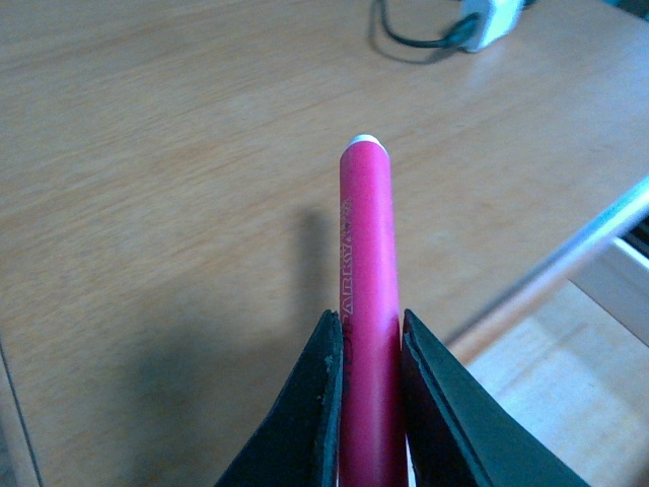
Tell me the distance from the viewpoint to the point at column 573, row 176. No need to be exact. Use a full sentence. The distance between the lens and the point at column 573, row 176 is 23 cm.
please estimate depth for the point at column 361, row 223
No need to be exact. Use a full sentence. Seen from the camera, the point at column 361, row 223 lies at a depth of 11 cm.
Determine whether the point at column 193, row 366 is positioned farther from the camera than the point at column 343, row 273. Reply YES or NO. YES
